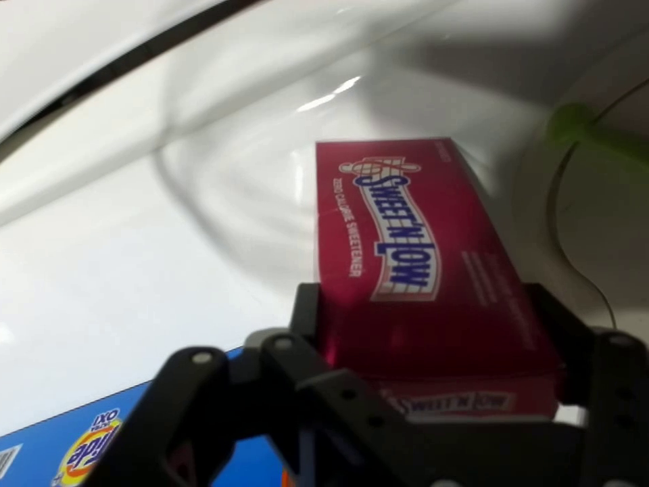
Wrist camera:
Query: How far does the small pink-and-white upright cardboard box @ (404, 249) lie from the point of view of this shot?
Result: 16.6 cm.
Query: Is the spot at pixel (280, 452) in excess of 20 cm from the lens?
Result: No.
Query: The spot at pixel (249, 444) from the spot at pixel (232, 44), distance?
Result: 21.2 cm.
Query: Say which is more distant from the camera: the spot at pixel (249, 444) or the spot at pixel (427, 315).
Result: The spot at pixel (249, 444).
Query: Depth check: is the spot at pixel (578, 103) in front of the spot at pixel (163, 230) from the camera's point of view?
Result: Yes.
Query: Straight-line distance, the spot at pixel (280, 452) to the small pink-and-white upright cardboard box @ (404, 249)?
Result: 7.7 cm.
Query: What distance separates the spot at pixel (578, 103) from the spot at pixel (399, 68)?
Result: 8.6 cm.
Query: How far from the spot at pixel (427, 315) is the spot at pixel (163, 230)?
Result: 19.4 cm.
